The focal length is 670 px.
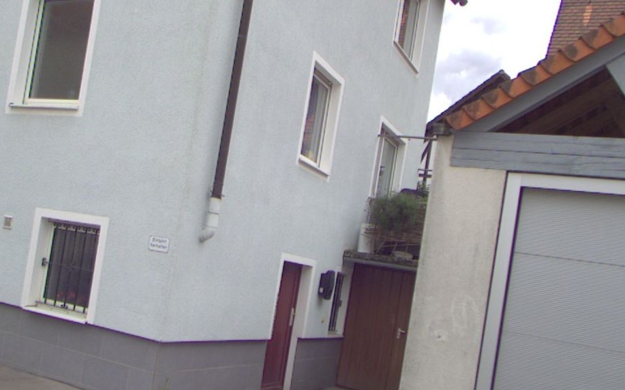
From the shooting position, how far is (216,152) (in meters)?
7.00

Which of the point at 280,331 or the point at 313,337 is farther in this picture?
the point at 313,337

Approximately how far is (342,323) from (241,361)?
11.7 feet

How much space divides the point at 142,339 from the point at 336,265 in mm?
4483

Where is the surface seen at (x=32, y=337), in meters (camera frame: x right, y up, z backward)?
(-3.11, -1.53, -7.07)

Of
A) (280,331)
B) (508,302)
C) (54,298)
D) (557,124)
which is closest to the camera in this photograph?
(508,302)

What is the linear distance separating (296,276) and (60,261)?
3467mm

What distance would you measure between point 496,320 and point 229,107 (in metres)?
3.28

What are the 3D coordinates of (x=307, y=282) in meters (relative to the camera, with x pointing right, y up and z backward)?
(-0.08, -1.23, -9.75)

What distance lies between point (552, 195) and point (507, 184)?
1.19 ft

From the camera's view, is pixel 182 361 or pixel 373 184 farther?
pixel 373 184

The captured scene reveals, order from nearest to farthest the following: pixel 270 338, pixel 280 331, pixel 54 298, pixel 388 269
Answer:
pixel 54 298
pixel 270 338
pixel 280 331
pixel 388 269

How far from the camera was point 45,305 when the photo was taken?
7219 mm

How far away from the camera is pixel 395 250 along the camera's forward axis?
11.1 m

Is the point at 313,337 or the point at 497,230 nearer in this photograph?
the point at 497,230

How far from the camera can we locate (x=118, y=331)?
6.61 m

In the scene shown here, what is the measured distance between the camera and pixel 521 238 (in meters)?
5.65

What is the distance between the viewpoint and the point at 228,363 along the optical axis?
307 inches

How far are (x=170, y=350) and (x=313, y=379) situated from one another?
4150mm

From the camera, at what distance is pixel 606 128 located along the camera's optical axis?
7.18m

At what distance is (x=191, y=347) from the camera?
6994mm

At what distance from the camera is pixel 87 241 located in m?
7.21

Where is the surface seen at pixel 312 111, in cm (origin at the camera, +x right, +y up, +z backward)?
(-3, 117, -1011)
